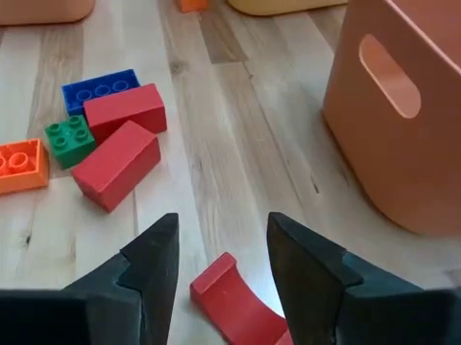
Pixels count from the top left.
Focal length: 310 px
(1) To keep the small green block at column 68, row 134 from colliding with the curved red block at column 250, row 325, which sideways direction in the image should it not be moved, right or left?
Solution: Right.
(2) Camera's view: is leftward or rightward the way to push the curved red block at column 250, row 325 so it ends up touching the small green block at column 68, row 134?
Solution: Leftward.
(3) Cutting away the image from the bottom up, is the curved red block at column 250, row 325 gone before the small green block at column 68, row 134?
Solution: Yes.
